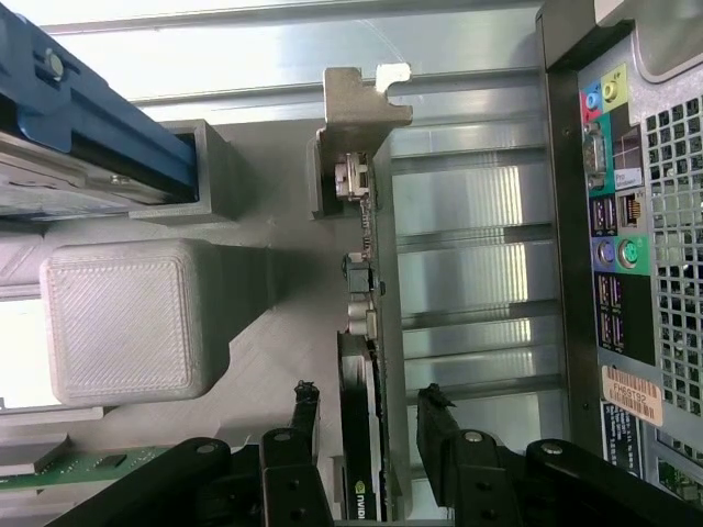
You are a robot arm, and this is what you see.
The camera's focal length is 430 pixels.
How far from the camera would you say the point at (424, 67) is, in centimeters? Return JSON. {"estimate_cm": 21.7}
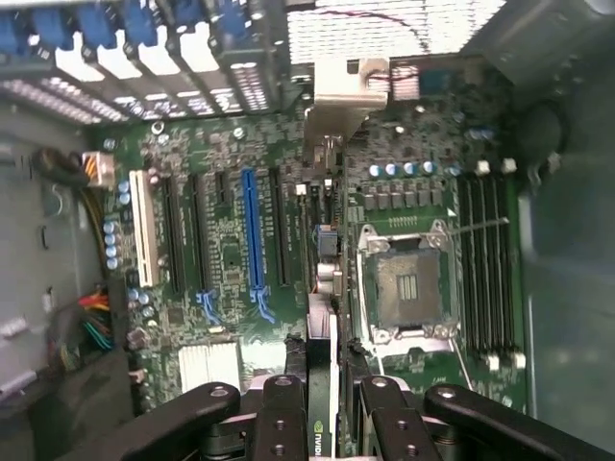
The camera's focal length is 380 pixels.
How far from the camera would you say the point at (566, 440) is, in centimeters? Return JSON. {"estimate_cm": 8.0}
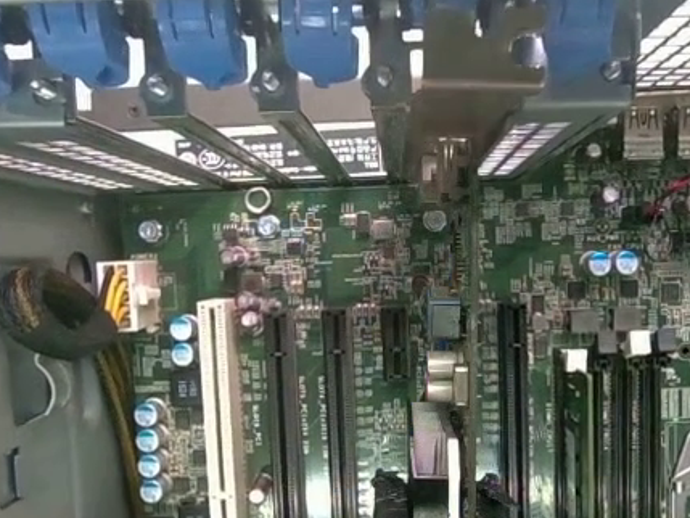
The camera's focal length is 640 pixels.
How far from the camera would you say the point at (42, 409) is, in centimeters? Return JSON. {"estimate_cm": 18.8}
